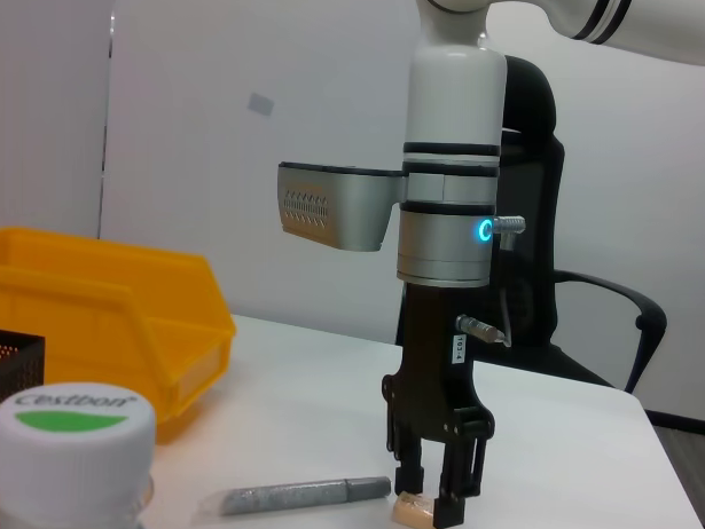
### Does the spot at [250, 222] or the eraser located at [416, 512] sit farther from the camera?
The spot at [250, 222].

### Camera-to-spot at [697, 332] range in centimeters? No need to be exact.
Approx. 240 cm.

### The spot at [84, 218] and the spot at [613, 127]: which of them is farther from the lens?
The spot at [613, 127].

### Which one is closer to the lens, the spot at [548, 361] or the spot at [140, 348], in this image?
The spot at [140, 348].

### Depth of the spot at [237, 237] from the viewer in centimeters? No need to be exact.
Approx. 86 cm.

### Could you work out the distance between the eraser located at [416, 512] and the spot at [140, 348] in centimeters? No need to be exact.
Approx. 21 cm.

